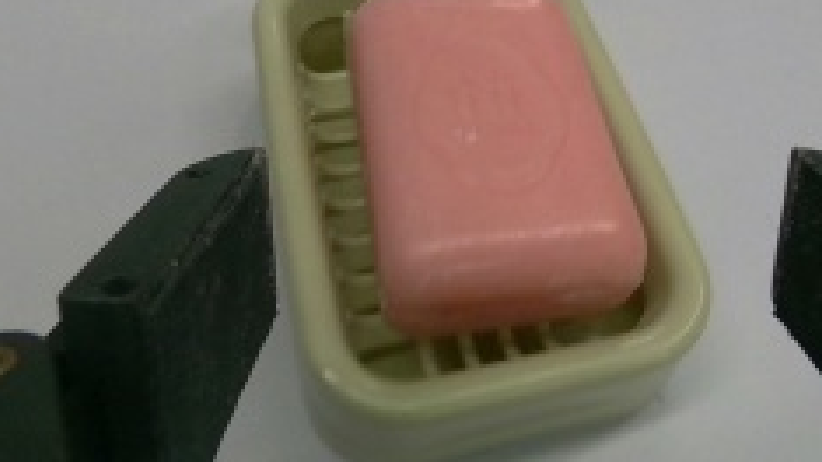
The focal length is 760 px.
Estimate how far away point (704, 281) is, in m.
0.15
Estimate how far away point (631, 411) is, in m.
0.17
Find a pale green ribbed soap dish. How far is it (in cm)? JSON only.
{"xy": [302, 29], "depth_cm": 19.7}
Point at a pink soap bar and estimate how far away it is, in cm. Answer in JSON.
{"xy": [487, 148], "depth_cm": 15.2}
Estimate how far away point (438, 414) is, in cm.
13.8
